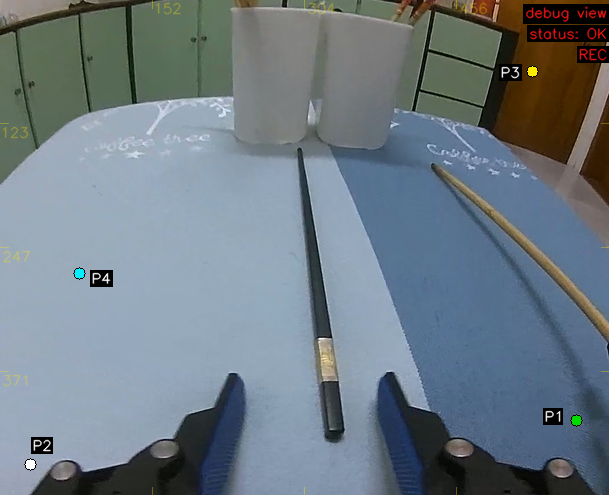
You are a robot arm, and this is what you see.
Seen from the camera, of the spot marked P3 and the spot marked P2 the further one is the spot marked P3.
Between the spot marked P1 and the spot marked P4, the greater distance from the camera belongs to the spot marked P4.
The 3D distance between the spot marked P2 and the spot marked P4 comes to 0.107 m.
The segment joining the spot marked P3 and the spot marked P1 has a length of 2.633 m.
